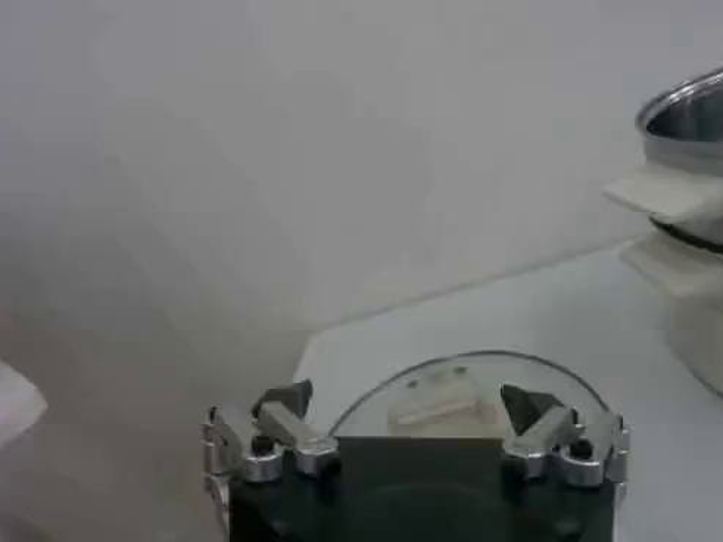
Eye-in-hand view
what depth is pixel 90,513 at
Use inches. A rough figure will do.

42 in from the camera.

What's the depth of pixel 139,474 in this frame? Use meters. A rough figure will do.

The camera is 0.99 m from pixel 139,474.

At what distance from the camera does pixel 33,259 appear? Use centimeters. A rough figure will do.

Pixel 33,259 sits about 79 cm away.

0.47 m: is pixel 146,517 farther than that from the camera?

yes

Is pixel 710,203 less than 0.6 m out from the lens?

yes

